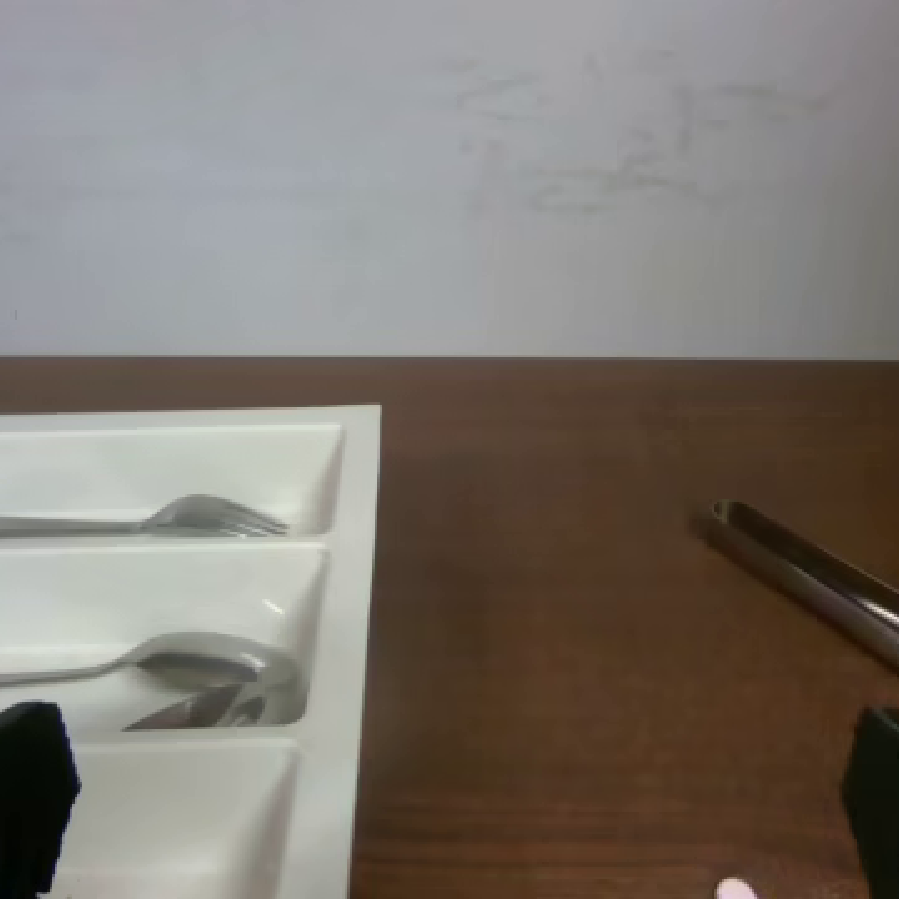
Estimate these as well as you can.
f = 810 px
sideways offset the spoon at (193,660) vs gripper
[cm] Tell me briefly. Answer: Best guess: 10.6 centimetres to the left.
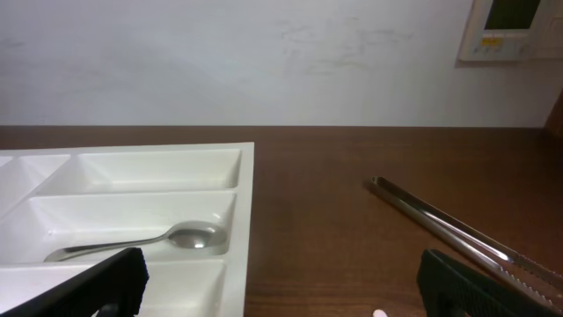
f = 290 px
sideways offset the spoon at (192,234) vs gripper
[cm] Tell me briefly. Answer: Best guess: 10.2 centimetres to the left.
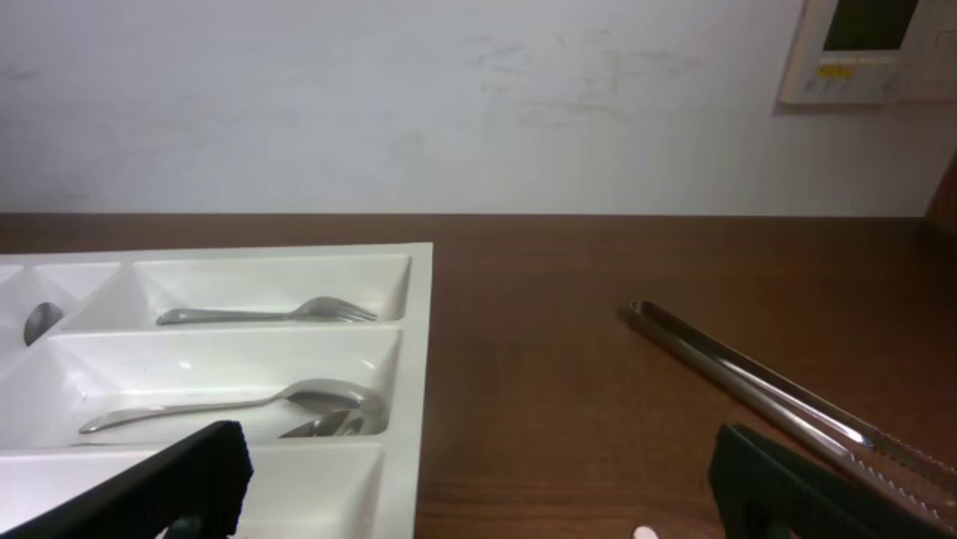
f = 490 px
sideways offset the tray at (111,361) vs gripper
[cm] Tell me briefly. Answer: Best guess: 25.4 centimetres to the left.
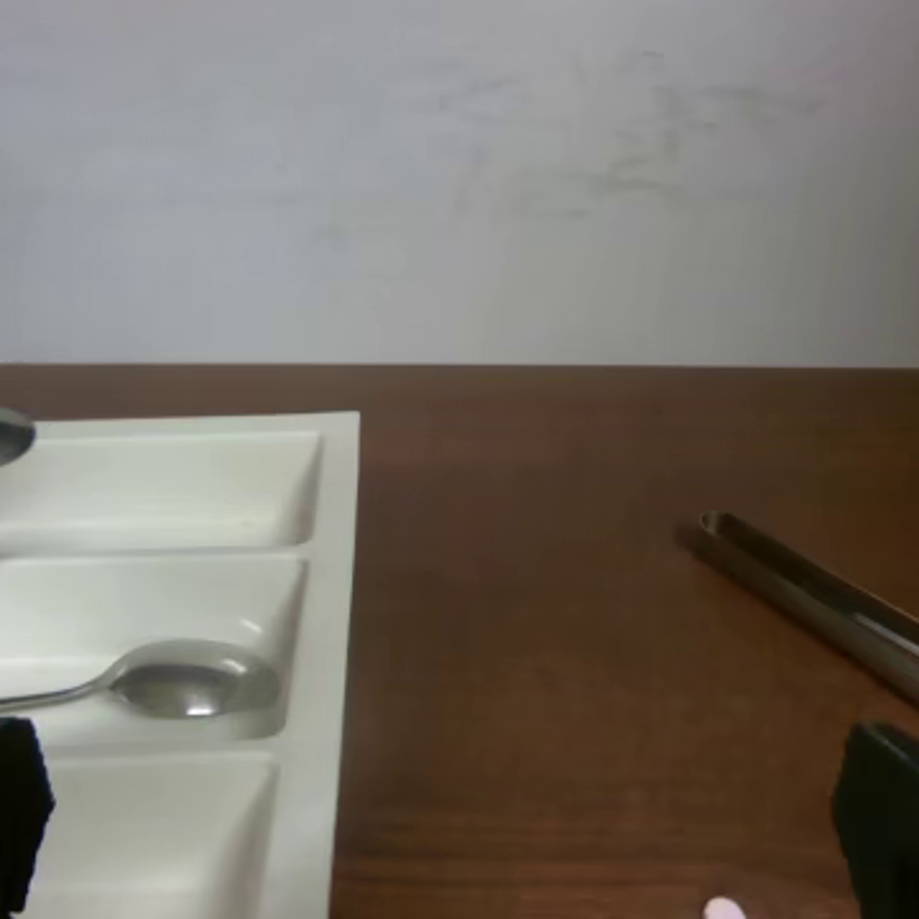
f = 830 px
sideways offset the spoon at (179,677) vs gripper
[cm] Tell me briefly. Answer: Best guess: 10.2 centimetres to the left.
